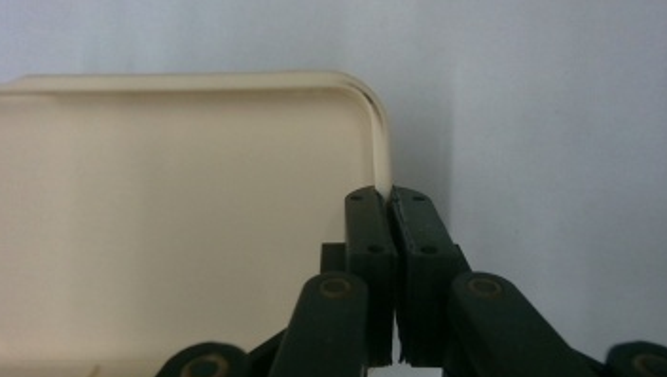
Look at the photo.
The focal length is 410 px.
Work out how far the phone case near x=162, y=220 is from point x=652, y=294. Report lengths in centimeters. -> 15.2 cm or so.
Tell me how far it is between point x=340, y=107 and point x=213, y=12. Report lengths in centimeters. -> Best guess: 8.2 cm.
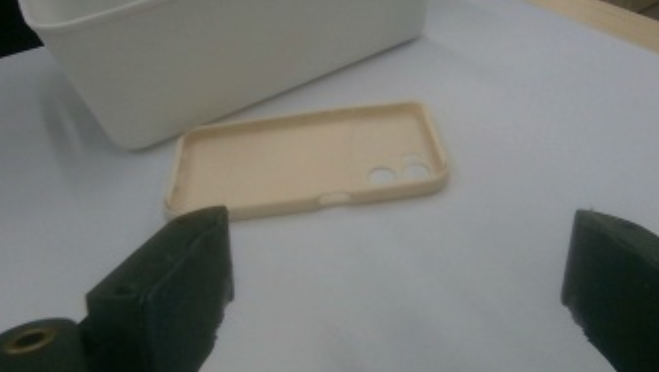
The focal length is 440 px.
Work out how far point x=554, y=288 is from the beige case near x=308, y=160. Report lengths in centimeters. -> 15.9 cm or so.
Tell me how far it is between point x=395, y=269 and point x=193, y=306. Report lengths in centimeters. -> Best guess: 15.6 cm.
